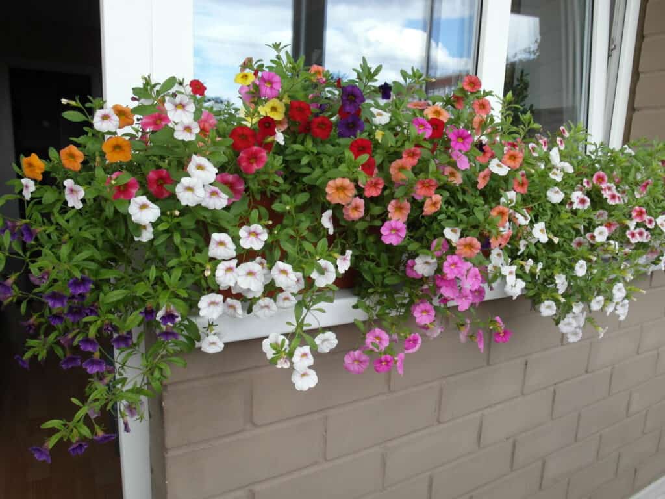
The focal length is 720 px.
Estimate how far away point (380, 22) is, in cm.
108.0
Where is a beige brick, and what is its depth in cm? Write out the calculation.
Position in the image: (310, 400)
Edge pixels: (253, 399), (433, 343)
Span in the image = √((433 - 253)² + (399 - 343)²) = 189 px
True span ≈ 22.5 cm
Distance from the camera = focal length · true span / span in the image = 720 · 22.5 / 189 = 85.7 cm
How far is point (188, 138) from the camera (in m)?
0.68
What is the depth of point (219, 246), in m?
0.70
